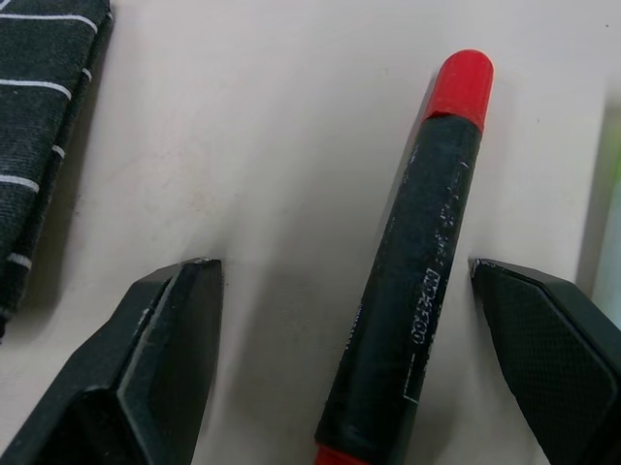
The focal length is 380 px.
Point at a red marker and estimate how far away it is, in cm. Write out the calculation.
Position in the image: (427, 243)
Opposite edges: (376, 253), (451, 271)
Size in the image = sqrt((451 - 376)**2 + (271 - 253)**2) = 77 px
Physical size ~ 1.8 cm
Depth = focal length * physical size / size in the image = 380 * 1.8 / 77 = 8.9 cm
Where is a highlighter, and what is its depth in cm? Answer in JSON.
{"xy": [615, 223], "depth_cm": 10.4}
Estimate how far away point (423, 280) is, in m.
0.085
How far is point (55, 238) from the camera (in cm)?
10.0
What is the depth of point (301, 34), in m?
0.135
